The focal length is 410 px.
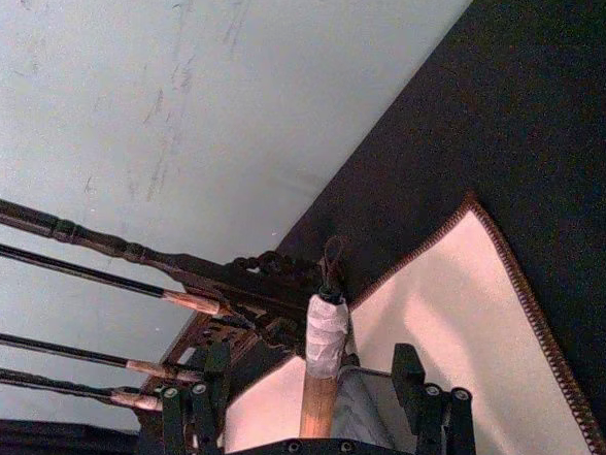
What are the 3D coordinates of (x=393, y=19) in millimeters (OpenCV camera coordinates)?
(69, -159, 310)

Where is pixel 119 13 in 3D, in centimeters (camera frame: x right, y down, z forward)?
(-13.6, -15.8, 29.4)

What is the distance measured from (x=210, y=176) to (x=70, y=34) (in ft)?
0.554

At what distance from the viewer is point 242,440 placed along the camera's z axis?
1.343 feet

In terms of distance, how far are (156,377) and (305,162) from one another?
0.820 feet

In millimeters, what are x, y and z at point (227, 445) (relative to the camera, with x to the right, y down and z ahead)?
(-83, 239, 442)

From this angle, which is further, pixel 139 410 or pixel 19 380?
pixel 139 410

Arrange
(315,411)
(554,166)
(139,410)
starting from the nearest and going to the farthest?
(315,411), (554,166), (139,410)

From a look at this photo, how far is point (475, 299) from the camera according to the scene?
0.212 metres

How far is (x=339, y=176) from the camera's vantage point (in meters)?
0.404

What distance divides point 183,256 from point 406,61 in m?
0.237

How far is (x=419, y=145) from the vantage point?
30.3cm

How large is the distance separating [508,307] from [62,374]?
0.813 metres

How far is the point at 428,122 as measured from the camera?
301 mm

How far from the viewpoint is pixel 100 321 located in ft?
2.019

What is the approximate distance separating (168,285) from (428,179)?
39.9 cm

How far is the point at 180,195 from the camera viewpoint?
432 mm

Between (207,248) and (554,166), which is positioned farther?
(207,248)

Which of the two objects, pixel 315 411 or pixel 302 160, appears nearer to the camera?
pixel 315 411

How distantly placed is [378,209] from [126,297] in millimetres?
414

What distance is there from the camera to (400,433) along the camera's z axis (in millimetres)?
183

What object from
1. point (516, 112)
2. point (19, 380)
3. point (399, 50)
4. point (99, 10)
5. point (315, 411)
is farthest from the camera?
point (19, 380)

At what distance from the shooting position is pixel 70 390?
0.373m
